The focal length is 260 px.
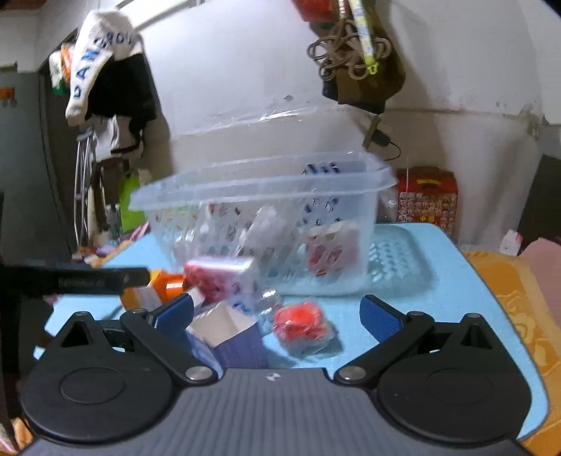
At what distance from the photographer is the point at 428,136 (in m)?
0.840

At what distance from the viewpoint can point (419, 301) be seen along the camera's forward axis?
9.05 inches

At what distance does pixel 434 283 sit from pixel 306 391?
0.263 m

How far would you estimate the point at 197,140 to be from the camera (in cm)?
111.2

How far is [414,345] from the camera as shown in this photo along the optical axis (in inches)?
2.64

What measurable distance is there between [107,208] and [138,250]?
1131mm

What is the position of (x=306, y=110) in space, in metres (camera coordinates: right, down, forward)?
(0.115, -0.490, 0.947)

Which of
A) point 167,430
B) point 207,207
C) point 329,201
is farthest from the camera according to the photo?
point 207,207

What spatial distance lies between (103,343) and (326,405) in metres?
0.063

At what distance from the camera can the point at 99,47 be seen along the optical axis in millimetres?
668

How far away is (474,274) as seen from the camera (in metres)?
0.246

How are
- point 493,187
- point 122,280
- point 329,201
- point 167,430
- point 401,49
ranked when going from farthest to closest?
point 493,187 → point 401,49 → point 329,201 → point 122,280 → point 167,430

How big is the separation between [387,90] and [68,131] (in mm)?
2225

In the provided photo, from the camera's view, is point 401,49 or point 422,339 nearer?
point 422,339

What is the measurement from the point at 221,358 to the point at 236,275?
9.7cm

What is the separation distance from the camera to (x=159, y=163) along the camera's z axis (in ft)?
3.973

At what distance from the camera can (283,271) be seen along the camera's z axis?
25.8 centimetres

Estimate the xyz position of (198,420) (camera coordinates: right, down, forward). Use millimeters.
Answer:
(-15, 36, 40)

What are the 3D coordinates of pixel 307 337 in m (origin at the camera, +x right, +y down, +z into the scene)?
(0.022, 0.078, 0.185)

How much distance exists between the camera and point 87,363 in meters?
0.048

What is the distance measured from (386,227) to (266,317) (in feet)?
0.881

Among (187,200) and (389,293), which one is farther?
(389,293)

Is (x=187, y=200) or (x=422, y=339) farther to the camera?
(x=187, y=200)
